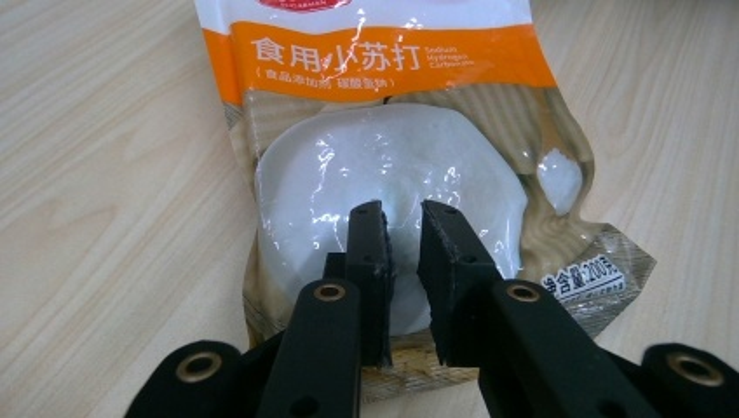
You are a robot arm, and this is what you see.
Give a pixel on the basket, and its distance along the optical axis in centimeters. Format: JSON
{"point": null, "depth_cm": null}
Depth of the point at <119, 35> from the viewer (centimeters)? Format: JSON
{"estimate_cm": 19.3}
